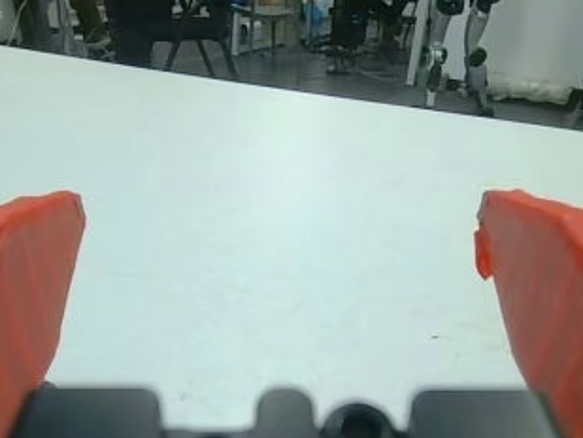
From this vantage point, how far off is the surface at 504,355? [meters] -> About 0.264m.
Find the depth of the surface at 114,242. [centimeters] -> About 34.8cm.
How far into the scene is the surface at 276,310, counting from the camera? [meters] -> About 0.288m.
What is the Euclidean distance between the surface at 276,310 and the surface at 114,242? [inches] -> About 4.9in.
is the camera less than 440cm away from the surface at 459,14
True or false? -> True.
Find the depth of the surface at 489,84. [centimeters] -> About 344.6cm.
